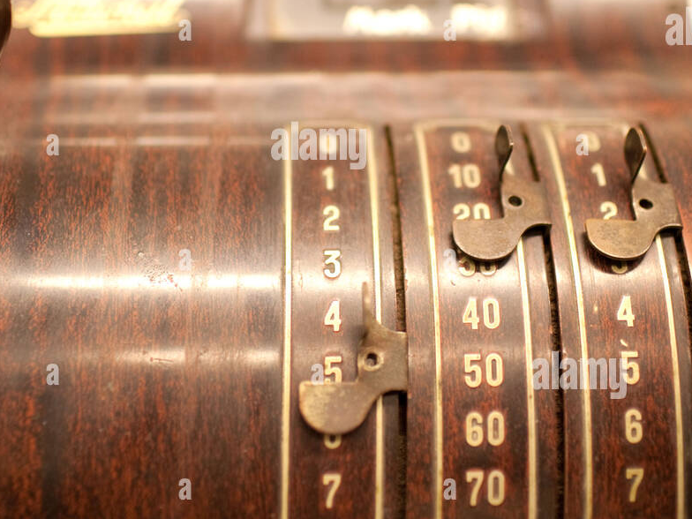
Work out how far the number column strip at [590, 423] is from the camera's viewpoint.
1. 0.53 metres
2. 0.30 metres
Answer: 1
